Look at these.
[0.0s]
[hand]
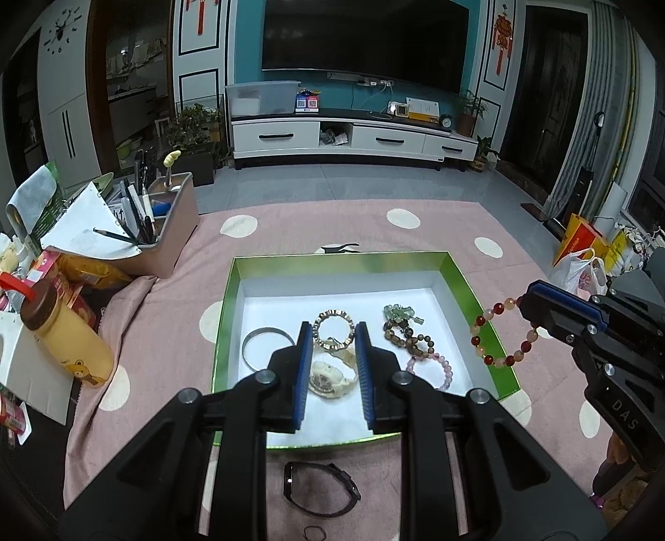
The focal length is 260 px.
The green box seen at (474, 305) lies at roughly 0.26 meters from the camera.
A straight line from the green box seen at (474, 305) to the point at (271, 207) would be 0.40 meters long.
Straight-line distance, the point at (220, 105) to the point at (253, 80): 0.31 meters.
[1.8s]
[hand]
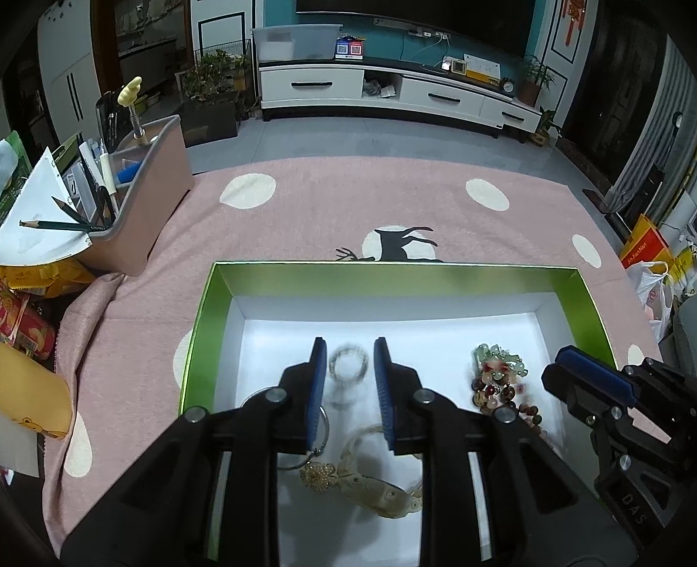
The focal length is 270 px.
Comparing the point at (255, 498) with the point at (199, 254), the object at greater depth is the point at (199, 254).
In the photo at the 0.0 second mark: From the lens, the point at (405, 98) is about 1.77 meters away.
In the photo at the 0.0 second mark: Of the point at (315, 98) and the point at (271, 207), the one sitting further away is the point at (315, 98).
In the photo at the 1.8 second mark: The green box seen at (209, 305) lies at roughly 0.13 meters from the camera.
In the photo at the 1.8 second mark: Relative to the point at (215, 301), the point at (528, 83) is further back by 1.19 meters.
